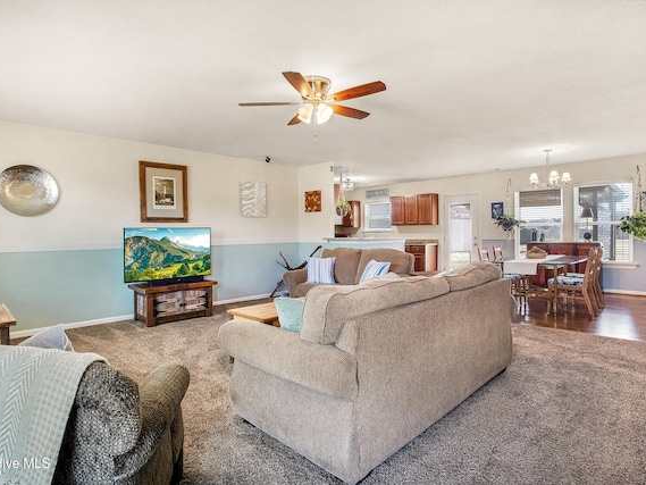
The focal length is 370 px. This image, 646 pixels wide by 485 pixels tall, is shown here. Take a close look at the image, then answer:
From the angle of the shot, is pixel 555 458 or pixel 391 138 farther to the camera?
pixel 391 138

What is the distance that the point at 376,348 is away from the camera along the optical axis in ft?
5.57

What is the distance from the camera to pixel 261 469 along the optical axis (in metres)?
1.76

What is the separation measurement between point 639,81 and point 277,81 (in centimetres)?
305

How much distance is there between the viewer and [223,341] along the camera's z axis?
2122 mm

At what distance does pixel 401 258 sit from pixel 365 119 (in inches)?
68.8

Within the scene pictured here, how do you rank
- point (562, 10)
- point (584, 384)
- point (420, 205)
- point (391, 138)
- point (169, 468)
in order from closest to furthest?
point (169, 468), point (562, 10), point (584, 384), point (391, 138), point (420, 205)

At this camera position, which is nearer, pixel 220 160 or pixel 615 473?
pixel 615 473

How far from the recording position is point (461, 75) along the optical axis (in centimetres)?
301

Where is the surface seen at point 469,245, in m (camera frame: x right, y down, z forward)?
(3.24, 0.08, 8.33)

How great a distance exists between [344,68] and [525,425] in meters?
2.67

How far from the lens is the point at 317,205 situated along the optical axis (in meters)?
6.70

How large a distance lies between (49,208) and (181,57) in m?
2.87

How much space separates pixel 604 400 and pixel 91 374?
2.99 metres

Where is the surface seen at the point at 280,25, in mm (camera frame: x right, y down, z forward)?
(-258, -1319, 2245)

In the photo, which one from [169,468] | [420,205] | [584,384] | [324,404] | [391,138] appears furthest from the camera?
[420,205]

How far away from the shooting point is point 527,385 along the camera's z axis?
2719 millimetres

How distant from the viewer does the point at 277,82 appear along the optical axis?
307 cm

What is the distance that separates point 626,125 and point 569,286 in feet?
6.70

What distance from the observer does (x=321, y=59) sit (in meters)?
2.68

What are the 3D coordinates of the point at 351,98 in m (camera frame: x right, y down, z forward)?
(0.22, -1.12, 2.89)

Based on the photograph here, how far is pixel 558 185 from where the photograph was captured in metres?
6.86

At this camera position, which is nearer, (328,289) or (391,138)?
(328,289)
